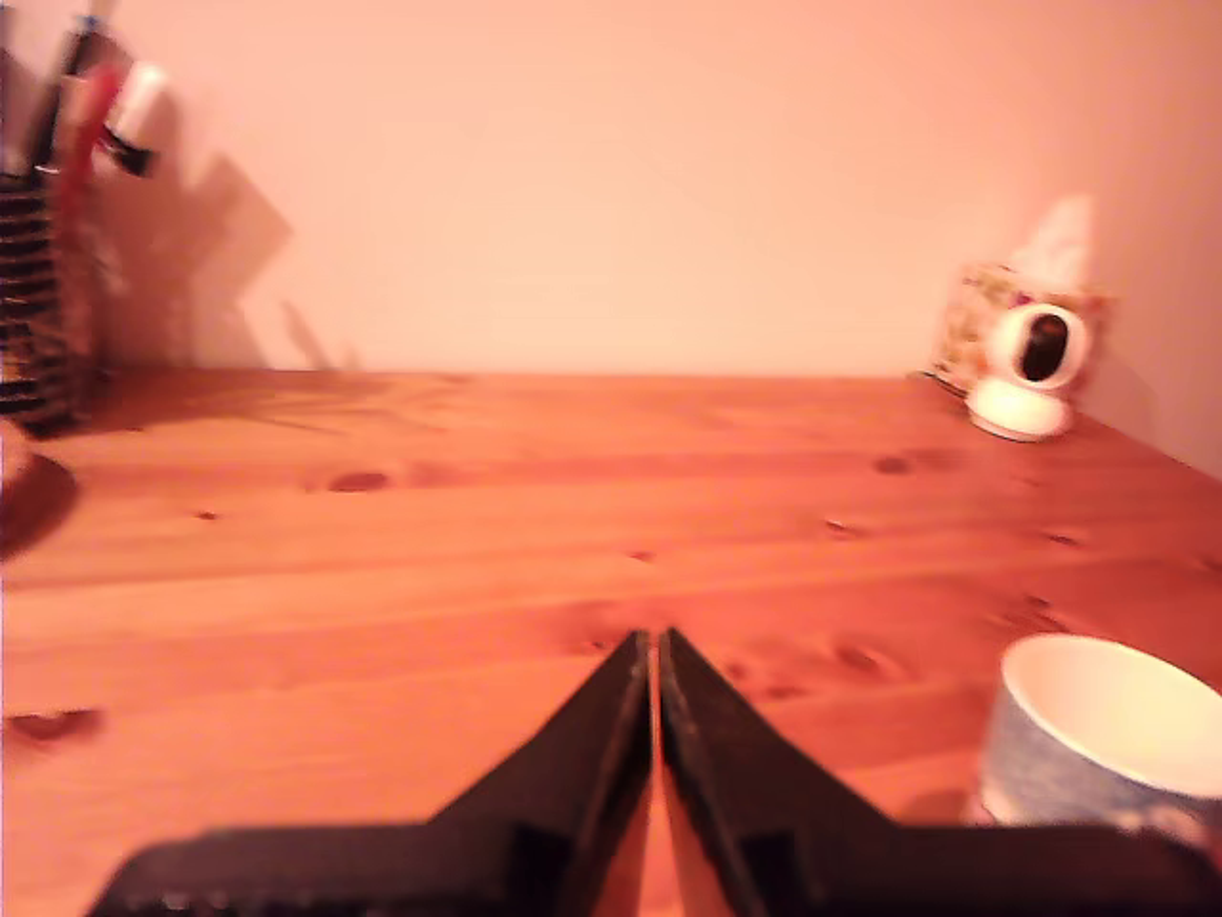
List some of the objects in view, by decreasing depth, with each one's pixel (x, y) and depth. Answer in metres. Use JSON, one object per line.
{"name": "floral tissue box", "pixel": [982, 293], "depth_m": 0.851}
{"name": "white security camera", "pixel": [1035, 352], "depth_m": 0.769}
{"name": "black mesh pen holder", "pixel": [46, 337], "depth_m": 0.560}
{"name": "black pen", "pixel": [81, 42], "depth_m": 0.532}
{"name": "white ceramic mug", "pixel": [1081, 728], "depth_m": 0.347}

